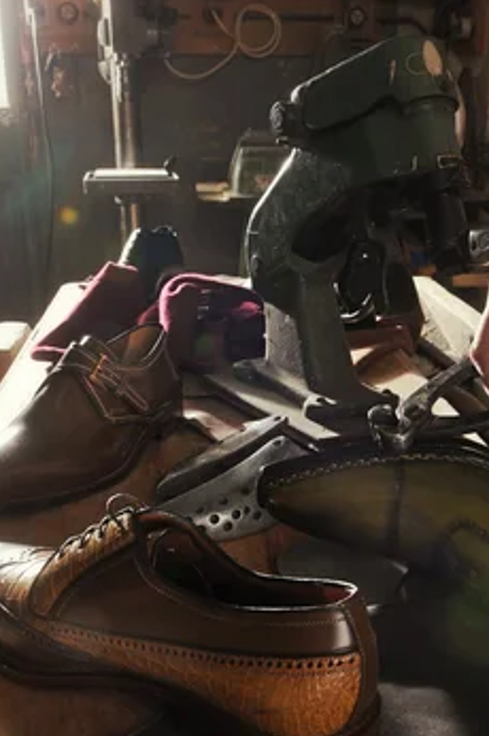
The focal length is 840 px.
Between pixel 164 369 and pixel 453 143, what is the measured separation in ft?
1.62

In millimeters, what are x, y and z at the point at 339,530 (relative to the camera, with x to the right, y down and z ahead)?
(92, 159, 807)

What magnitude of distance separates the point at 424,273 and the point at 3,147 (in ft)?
5.26

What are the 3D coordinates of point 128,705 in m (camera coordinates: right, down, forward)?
(-0.09, 0.28, 0.68)

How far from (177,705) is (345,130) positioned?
82 centimetres

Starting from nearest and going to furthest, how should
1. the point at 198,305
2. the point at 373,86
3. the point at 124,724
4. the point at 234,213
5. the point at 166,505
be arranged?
the point at 124,724 < the point at 166,505 < the point at 373,86 < the point at 198,305 < the point at 234,213

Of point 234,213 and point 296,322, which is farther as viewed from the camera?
point 234,213

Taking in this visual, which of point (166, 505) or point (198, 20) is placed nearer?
point (166, 505)

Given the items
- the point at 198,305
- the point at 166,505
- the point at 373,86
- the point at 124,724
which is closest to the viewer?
the point at 124,724

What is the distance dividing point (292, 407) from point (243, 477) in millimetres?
330

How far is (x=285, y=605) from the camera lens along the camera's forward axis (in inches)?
26.4

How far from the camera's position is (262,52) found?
3202mm

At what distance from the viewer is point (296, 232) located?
1.28m

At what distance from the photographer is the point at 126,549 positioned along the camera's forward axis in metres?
0.69

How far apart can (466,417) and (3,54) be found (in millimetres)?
2783

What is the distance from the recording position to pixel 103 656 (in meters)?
0.68

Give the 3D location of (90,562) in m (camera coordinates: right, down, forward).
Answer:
(-0.13, 0.16, 0.70)

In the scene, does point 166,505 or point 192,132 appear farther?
point 192,132

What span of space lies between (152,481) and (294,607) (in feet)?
1.51

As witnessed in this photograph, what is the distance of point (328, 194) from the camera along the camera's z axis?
122 cm

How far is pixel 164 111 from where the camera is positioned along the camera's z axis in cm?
327

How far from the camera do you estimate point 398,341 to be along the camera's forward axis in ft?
4.96

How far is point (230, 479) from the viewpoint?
3.15ft
